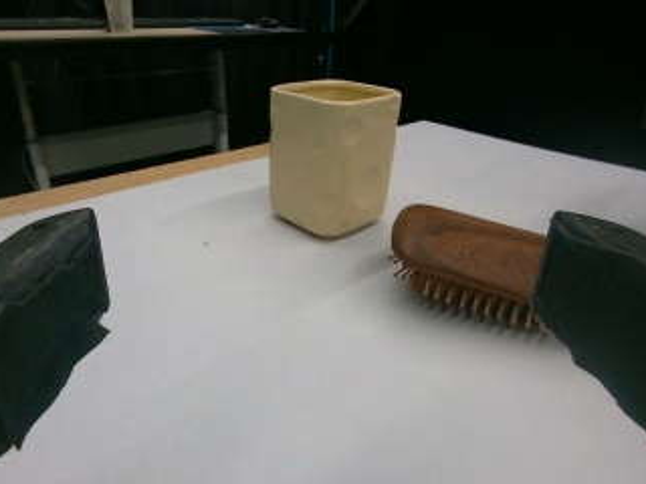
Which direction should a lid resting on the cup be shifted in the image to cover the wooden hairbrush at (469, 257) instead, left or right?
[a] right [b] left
a

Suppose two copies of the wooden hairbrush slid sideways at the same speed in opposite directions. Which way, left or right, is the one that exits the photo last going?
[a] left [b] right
a

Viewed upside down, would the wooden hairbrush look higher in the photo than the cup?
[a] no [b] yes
b

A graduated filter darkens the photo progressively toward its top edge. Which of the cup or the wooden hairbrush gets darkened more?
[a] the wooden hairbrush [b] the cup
b

